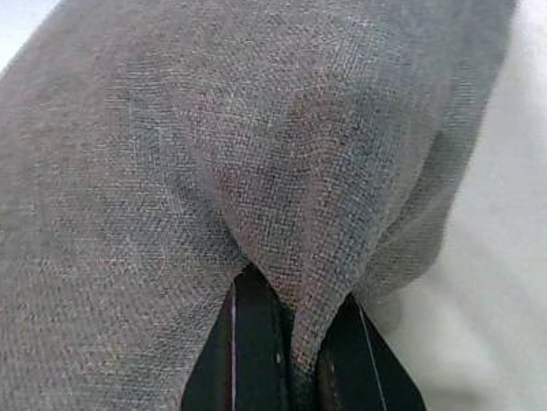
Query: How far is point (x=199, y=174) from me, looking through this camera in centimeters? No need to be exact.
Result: 10
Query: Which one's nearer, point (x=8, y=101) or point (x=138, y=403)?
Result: point (x=138, y=403)
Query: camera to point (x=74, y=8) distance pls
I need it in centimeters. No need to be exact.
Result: 18
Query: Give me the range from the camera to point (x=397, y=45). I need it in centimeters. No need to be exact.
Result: 11
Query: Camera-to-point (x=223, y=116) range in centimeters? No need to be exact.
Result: 10
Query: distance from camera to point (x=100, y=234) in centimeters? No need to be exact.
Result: 11
